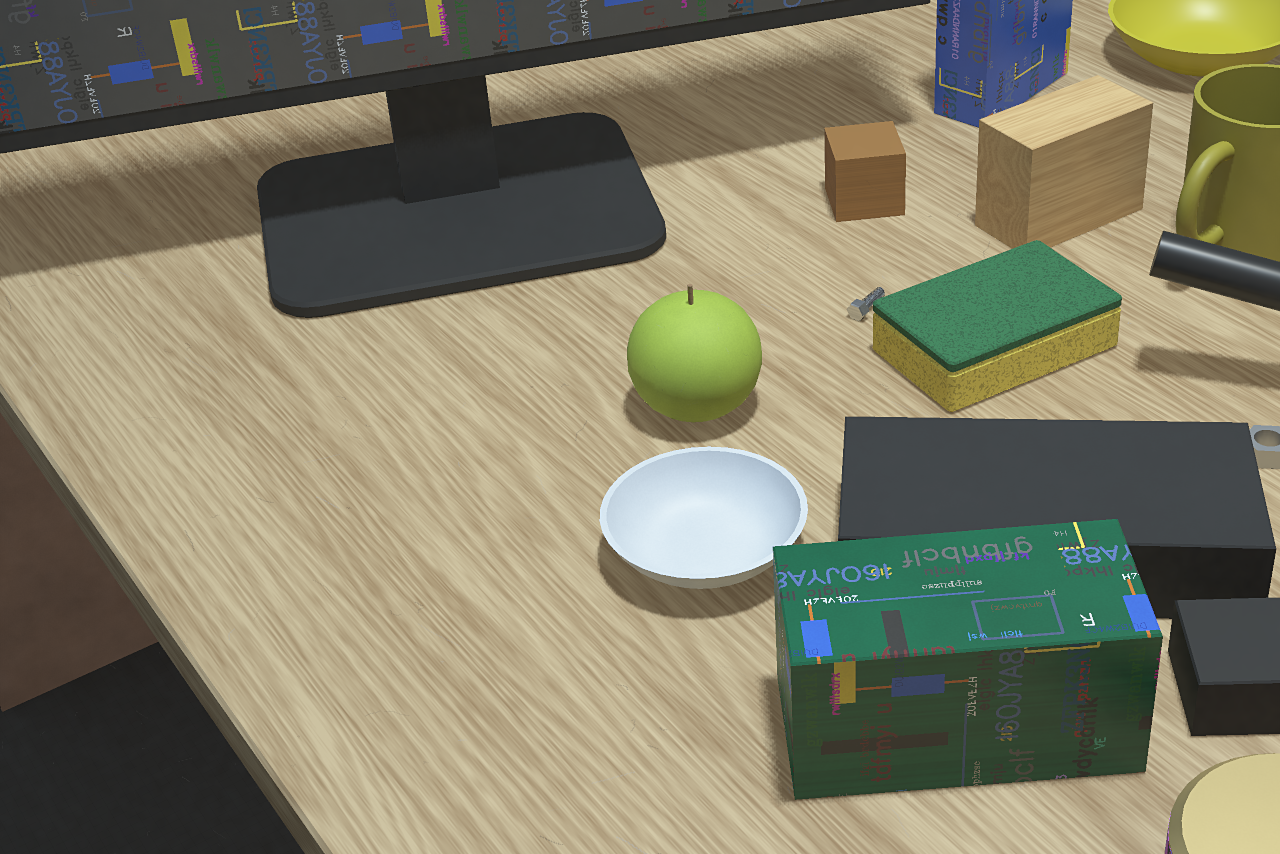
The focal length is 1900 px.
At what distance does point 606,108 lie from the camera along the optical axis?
3.894ft

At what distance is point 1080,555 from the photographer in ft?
2.332

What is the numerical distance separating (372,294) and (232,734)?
30.2cm

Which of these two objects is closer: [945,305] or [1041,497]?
[1041,497]

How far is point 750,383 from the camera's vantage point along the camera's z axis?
0.894 m

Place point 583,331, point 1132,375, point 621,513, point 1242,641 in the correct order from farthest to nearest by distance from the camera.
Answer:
point 583,331 > point 1132,375 > point 621,513 > point 1242,641

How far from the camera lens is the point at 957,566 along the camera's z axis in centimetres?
71.1

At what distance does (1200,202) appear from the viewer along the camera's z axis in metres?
0.980

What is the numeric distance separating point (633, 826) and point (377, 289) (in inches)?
15.74

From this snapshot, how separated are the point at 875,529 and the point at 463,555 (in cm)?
18.9

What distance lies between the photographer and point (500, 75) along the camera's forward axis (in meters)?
1.235

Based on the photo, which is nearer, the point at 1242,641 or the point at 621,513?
the point at 1242,641

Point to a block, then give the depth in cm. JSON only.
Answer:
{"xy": [1062, 163], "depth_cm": 99.1}

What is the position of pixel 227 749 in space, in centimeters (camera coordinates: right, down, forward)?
(-35.2, 27.6, 162.0)

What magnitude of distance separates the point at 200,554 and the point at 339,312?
0.648 ft

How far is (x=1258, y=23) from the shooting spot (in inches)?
47.00

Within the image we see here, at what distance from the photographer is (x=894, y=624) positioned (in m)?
0.688

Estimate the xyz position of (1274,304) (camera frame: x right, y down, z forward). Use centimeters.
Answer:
(29.2, -5.6, 87.2)
